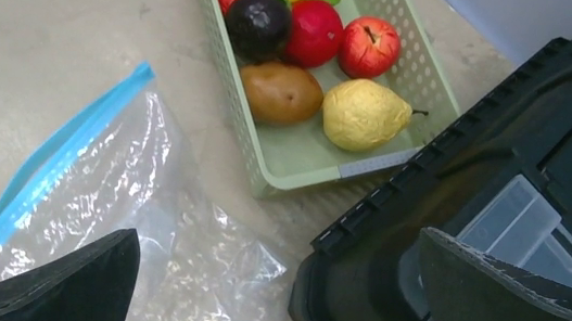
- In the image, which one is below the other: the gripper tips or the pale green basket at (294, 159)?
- The gripper tips appear below the pale green basket at (294, 159) in the image.
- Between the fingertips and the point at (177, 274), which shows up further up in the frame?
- The fingertips are further up in the frame.
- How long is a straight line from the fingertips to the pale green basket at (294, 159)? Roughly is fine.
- Distance is 33 centimeters.
